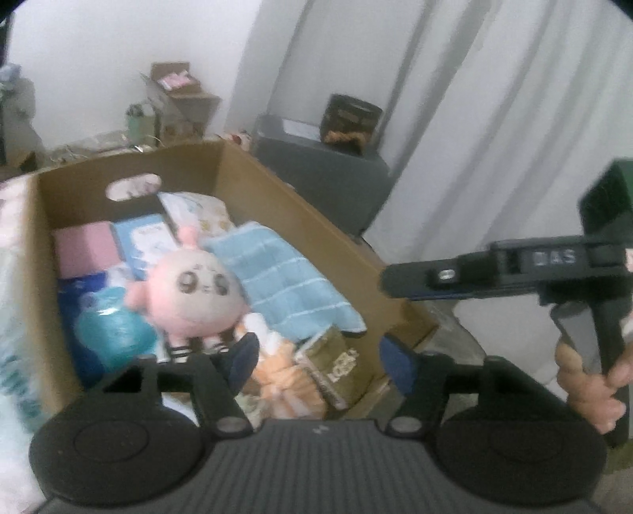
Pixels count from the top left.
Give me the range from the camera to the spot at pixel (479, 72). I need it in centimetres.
83.5 cm.
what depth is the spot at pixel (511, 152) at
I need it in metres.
0.895 m.
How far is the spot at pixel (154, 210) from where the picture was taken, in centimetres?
36.9 cm.
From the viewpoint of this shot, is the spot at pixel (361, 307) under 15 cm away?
No.
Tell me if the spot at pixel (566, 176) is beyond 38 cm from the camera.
Yes.
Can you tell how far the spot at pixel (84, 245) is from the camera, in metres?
0.269 m.
